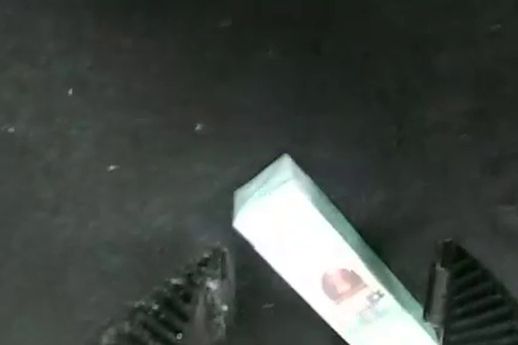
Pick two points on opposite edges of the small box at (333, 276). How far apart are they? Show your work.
Physical span ≈ 1.9 cm
Edges: (307, 301), (366, 246)
Span in the image = √((366 − 307)² + (301 − 246)²) = 81 px
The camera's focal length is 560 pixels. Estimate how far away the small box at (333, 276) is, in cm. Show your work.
Distance = focal length × physical span / span in the image = 560 × 1.9 / 81 = 13.1 cm
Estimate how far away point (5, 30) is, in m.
0.118
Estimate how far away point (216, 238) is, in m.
0.140
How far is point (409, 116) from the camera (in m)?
0.127
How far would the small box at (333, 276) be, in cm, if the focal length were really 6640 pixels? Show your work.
Distance = focal length × physical span / span in the image = 6640 × 1.9 / 81 = 155.8 cm
